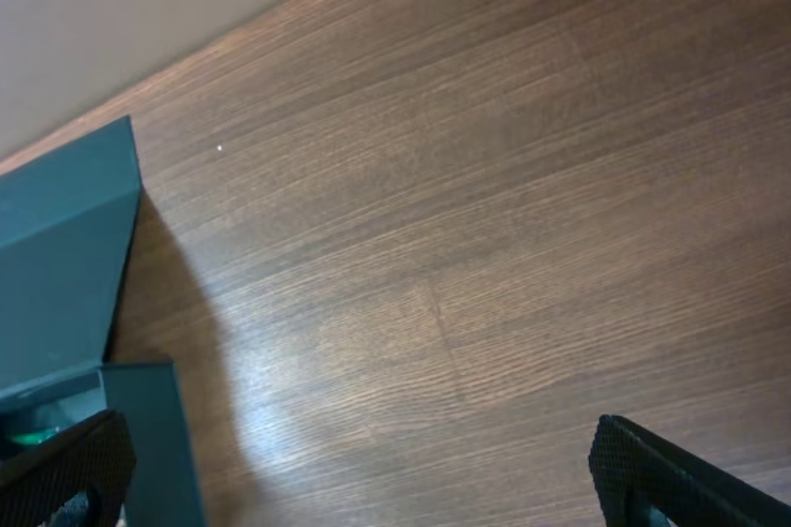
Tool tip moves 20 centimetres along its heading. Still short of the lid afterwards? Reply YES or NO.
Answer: YES
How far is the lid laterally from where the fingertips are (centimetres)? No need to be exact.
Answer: 27 left
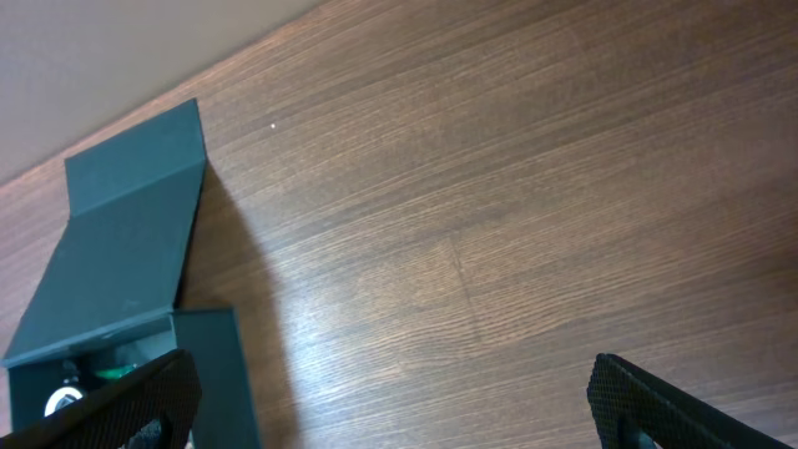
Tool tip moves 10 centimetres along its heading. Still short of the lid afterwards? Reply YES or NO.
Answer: YES
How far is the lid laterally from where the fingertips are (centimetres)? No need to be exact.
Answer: 27 left
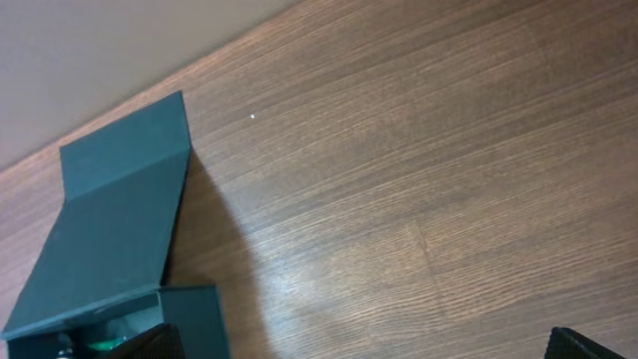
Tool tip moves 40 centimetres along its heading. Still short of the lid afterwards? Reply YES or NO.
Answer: NO
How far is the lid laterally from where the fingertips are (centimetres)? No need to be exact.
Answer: 28 left
